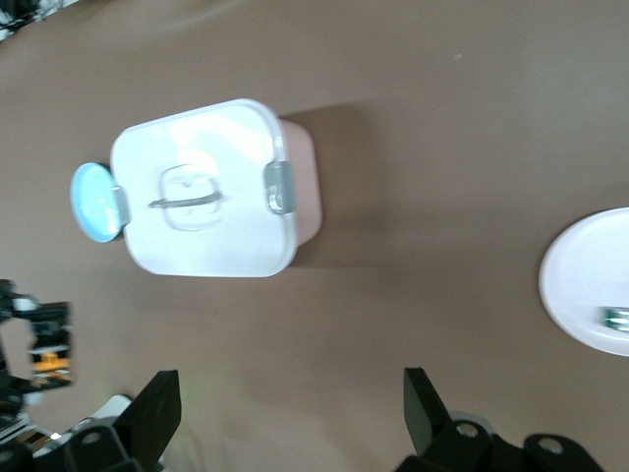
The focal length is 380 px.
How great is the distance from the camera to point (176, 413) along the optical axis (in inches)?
5.78

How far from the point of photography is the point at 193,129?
1.726ft

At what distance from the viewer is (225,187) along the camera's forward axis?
52.3 centimetres

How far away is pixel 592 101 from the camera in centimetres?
44.1

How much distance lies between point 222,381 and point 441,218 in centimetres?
58.8

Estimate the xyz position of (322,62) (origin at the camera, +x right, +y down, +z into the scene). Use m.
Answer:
(0.009, -0.269, 0.581)

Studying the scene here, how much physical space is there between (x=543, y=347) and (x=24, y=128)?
4.124 feet

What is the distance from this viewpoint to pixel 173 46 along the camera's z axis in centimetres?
70.6

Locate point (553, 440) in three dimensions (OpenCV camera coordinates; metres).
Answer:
(0.060, 0.051, 0.095)

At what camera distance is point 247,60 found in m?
0.641

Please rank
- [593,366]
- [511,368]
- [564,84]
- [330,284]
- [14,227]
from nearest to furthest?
1. [564,84]
2. [593,366]
3. [511,368]
4. [330,284]
5. [14,227]

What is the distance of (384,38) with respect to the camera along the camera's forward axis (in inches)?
20.98

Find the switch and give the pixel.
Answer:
(48, 357)

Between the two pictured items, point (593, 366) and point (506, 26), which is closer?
point (506, 26)

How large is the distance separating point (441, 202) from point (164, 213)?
0.416 m

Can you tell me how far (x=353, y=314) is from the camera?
64.6cm

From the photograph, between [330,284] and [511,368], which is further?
[330,284]

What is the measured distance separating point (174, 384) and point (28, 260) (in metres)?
1.262
